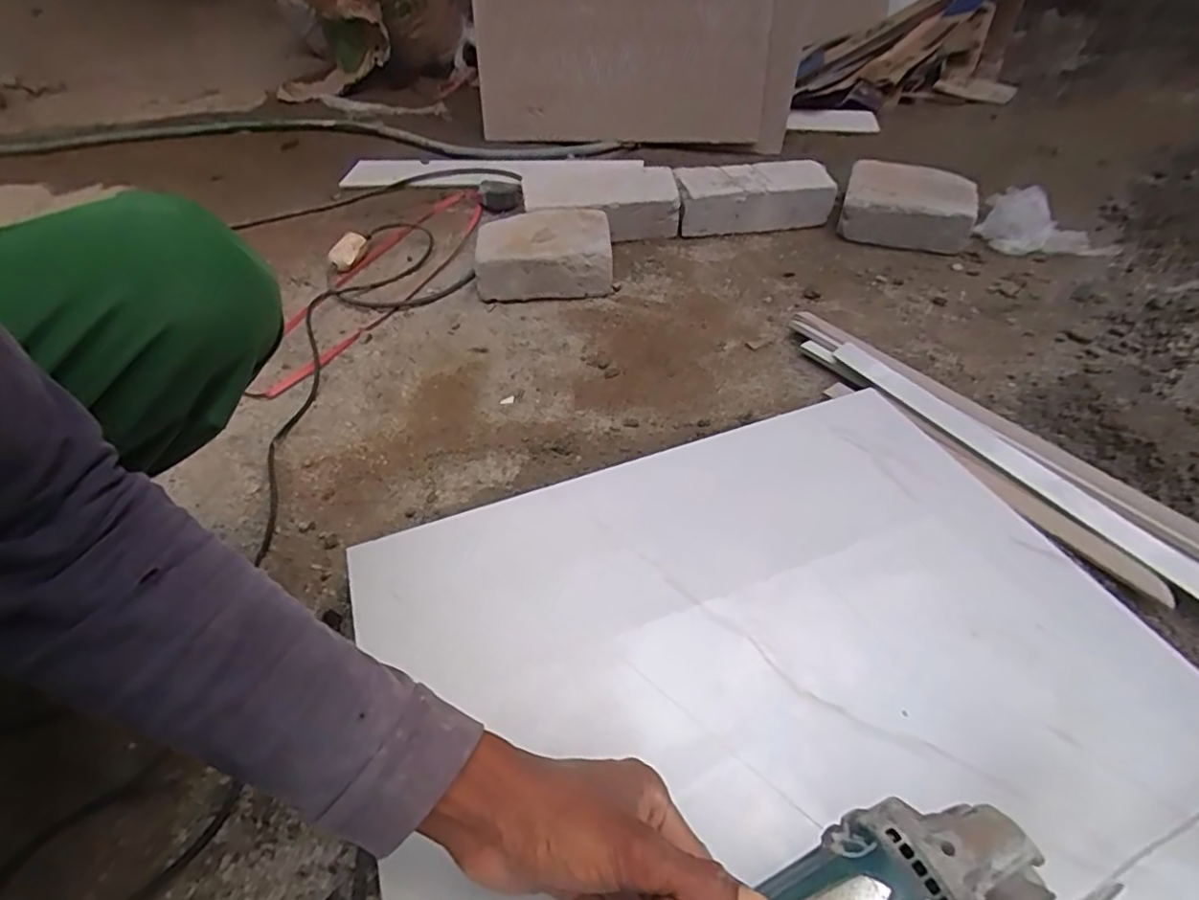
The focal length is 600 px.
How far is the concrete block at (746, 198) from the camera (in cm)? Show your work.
Opposite edges: (681, 203), (837, 192)
Actual size ≈ 27.1 cm
Apparent size = √((837 − 681)² + (203 − 192)²) = 156 px
Distance from the camera = focal length × actual size / apparent size = 600 × 27.1 / 156 = 104.2 cm
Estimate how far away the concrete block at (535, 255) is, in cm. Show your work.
Opposite edges: (474, 260), (612, 253)
Actual size ≈ 21.4 cm
Apparent size = √((612 − 474)² + (260 − 253)²) = 138 px
Distance from the camera = focal length × actual size / apparent size = 600 × 21.4 / 138 = 93.0 cm
